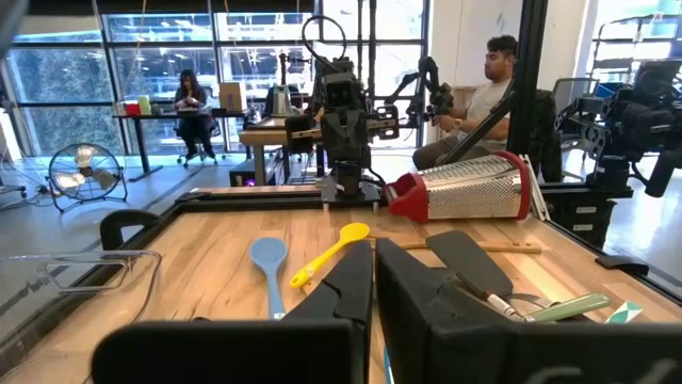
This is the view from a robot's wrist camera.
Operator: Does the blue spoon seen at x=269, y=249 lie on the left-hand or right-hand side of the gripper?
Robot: left
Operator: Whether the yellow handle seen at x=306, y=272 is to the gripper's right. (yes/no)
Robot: no
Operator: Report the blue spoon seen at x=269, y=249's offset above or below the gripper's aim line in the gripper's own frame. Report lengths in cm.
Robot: 20.3cm down
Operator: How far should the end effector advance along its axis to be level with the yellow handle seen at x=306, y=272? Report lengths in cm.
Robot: approximately 30.1cm
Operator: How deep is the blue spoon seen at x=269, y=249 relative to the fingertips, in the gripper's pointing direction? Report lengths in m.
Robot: approximately 0.374m
